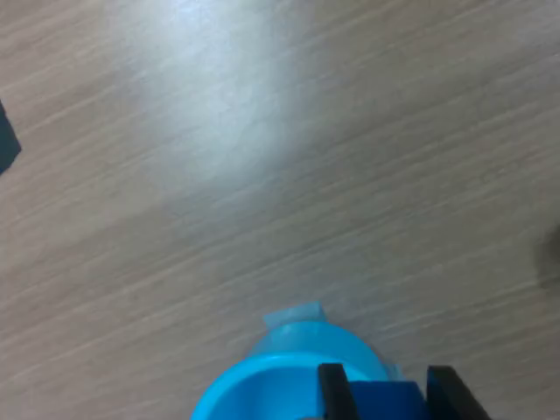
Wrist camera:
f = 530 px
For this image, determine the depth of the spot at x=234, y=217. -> 297 millimeters
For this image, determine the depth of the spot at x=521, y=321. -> 279 millimeters
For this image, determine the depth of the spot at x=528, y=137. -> 270 millimeters
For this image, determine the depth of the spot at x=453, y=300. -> 283 millimeters
